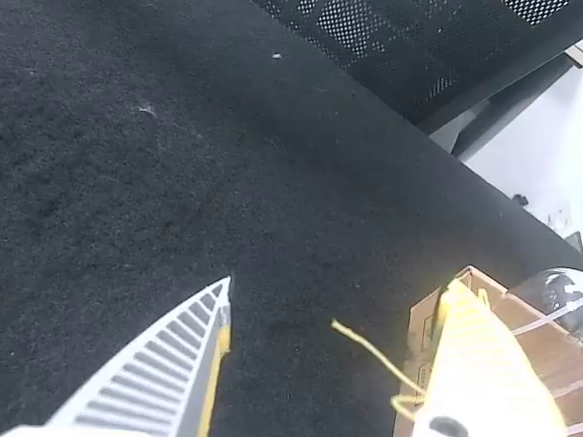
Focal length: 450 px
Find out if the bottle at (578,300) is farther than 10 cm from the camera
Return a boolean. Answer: True
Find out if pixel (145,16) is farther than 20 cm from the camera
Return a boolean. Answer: True
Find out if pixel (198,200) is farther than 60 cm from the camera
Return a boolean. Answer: False
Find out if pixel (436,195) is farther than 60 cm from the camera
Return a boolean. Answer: False
